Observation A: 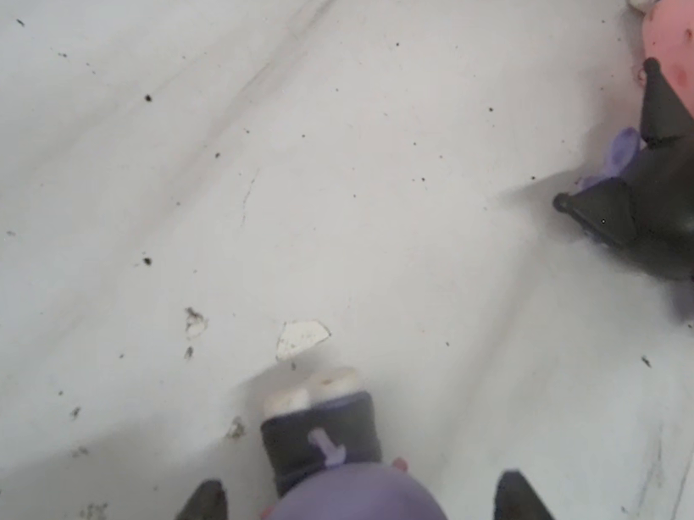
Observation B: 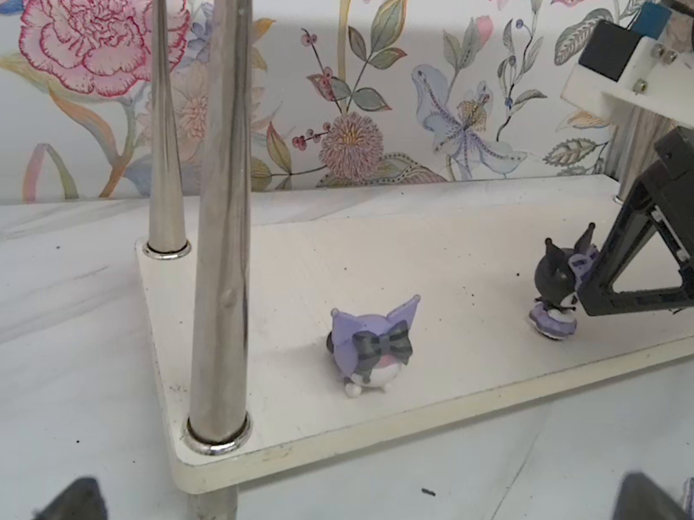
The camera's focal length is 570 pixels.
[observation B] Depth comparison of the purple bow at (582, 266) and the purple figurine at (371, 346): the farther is the purple bow.
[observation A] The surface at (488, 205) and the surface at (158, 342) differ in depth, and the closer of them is the surface at (158, 342).
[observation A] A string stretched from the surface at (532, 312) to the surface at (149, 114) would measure 11 cm.
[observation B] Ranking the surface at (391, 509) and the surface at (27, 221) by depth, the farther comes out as the surface at (27, 221).
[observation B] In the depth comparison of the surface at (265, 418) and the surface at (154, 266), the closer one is the surface at (265, 418).
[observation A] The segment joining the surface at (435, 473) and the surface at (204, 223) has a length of 8 cm.
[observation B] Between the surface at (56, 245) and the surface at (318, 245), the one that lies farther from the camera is the surface at (56, 245).
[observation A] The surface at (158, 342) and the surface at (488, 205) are 9 cm apart.
